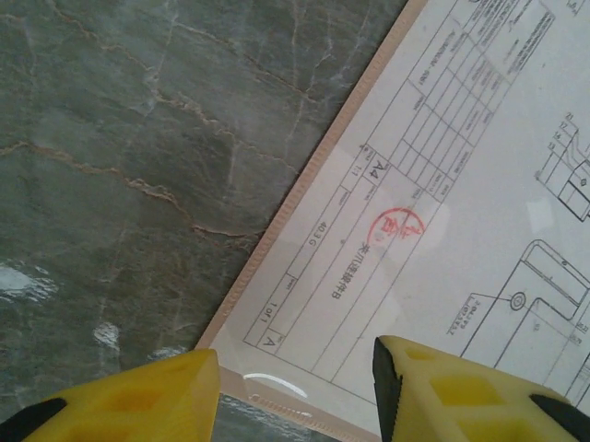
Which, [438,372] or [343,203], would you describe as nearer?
[438,372]

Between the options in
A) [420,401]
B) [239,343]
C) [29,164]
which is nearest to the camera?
[420,401]

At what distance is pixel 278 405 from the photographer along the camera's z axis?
0.129 m

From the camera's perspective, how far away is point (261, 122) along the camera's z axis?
114 millimetres

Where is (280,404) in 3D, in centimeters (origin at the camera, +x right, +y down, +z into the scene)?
(-0.3, 6.5, 12.9)

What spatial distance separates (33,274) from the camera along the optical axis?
102 mm

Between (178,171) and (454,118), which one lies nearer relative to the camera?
(178,171)

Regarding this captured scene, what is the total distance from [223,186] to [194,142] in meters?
0.016

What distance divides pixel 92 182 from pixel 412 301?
117 millimetres

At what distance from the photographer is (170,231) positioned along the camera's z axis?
0.110 m

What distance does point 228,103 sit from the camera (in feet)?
0.361

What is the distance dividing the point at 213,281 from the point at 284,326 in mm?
30

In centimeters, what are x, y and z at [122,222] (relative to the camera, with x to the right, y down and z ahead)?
(-5.0, 0.0, 10.6)

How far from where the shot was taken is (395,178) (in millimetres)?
129

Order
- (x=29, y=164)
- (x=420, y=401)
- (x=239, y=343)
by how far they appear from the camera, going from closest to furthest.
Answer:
(x=420, y=401)
(x=29, y=164)
(x=239, y=343)

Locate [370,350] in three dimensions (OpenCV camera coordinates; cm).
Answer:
(3.0, 4.8, 13.6)

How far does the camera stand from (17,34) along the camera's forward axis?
0.093 metres

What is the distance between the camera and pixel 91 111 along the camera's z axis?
3.95 inches

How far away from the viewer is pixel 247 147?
0.372 feet

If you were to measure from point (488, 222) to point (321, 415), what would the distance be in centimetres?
9.9

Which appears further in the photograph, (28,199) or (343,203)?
(343,203)

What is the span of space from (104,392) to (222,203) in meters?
0.061

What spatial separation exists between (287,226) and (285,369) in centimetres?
5.1
